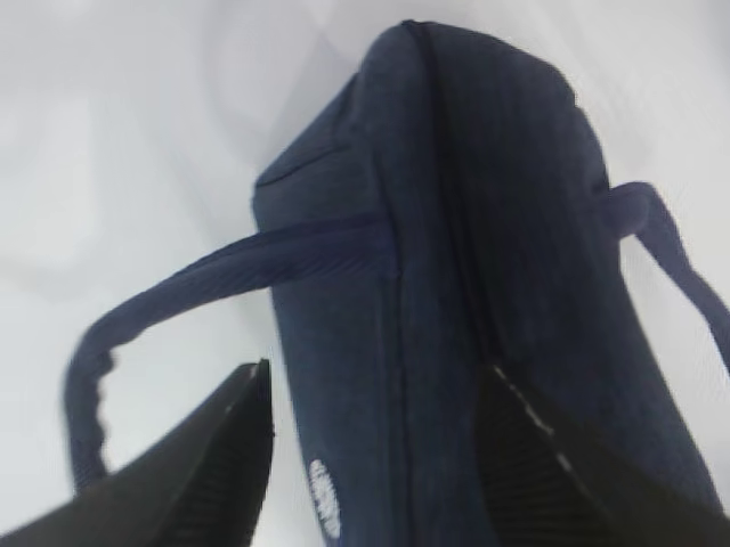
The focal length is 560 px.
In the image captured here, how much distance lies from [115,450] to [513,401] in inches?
10.17

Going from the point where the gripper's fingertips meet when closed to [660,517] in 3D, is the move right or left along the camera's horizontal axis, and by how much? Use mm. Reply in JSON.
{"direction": "right", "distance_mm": 32}

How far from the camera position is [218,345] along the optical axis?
300mm

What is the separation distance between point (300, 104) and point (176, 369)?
0.153 metres

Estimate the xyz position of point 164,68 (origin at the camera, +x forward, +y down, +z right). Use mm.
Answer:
(286, -94, -101)

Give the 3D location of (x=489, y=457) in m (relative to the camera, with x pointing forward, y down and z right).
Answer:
(0.108, 0.039, 0.024)

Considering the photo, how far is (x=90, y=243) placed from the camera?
285 mm

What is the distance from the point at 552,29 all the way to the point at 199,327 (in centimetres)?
25.1

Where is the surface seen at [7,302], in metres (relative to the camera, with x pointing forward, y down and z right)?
(0.282, 0.023, -0.178)

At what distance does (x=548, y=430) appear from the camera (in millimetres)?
88

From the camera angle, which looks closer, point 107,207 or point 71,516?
point 71,516

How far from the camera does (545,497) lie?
8.1 cm

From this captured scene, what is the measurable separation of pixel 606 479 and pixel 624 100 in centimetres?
28.8

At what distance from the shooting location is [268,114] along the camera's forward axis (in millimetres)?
292

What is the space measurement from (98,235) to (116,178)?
0.099 feet

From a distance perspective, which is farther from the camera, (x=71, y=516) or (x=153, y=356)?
(x=153, y=356)

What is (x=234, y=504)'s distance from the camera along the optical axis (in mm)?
92

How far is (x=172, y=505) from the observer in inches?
2.68

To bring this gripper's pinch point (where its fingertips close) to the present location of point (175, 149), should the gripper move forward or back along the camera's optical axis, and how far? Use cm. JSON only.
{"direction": "forward", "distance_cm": 16.7}

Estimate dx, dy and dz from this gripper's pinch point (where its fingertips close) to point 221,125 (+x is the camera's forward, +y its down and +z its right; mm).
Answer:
(170, -102, -76)

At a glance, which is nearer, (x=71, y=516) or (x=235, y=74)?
(x=71, y=516)

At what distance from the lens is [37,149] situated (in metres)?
0.280

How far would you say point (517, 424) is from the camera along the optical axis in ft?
0.307

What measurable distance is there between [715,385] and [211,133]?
324mm

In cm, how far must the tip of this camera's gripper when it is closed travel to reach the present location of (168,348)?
20.6
